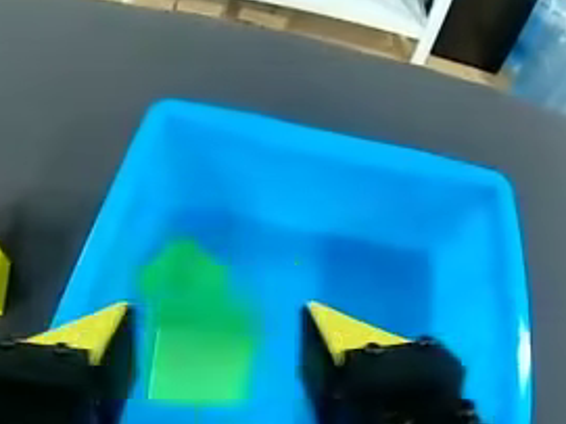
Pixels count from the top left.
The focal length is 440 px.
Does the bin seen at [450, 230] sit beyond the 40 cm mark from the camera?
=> nope
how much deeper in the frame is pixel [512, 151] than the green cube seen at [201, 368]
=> I'd say 11.5 cm.
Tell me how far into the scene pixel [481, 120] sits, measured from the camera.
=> 31.7 cm, roughly.
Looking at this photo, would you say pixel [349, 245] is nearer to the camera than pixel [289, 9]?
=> yep
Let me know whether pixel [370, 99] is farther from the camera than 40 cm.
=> nope
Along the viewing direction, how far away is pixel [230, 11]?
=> It's 140.3 cm away.
